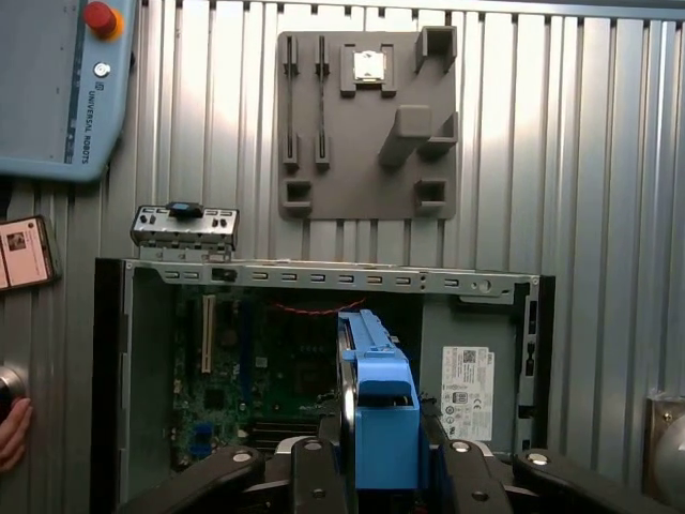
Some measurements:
Please work out how wide the grey fixture plate at (364, 117) is. Answer in inches. Approx. 8.0 in.
Quick one: the blue carrier handle at (380, 412) or the teach pendant at (59, 85), which is farther out from the camera? The teach pendant.
How far do you reckon the grey fixture plate at (364, 117) is from the blue carrier handle at (380, 412) (inches)? Approx. 16.5 in.
